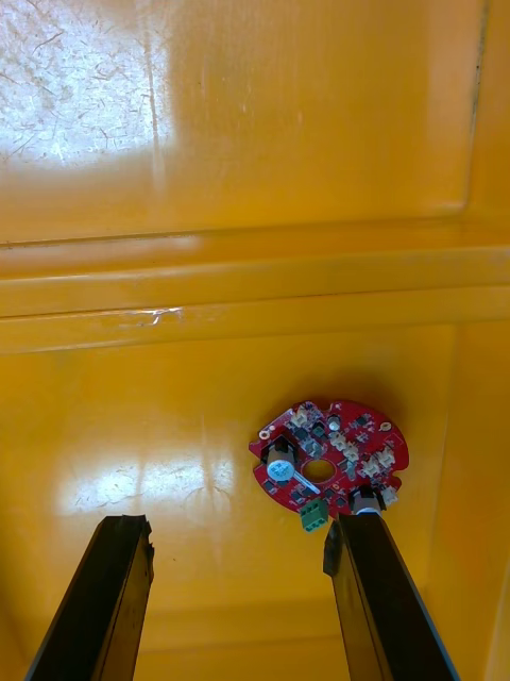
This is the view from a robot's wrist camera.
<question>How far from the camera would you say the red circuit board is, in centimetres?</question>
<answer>24.1</answer>
